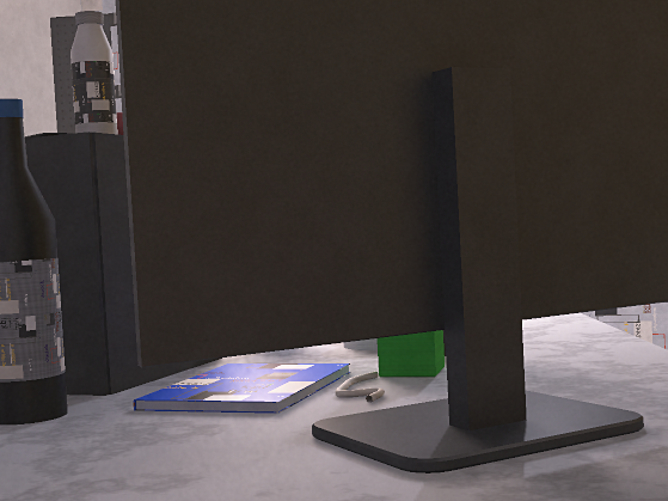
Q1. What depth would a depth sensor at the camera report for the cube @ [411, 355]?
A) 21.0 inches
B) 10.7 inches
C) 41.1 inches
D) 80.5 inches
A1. C) 41.1 inches

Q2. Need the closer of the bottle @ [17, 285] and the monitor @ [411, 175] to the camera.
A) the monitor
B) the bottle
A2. A) the monitor

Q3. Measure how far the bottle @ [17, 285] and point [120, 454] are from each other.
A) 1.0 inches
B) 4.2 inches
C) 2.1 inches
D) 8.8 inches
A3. D) 8.8 inches

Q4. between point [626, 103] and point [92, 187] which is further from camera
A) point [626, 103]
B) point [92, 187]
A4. B) point [92, 187]

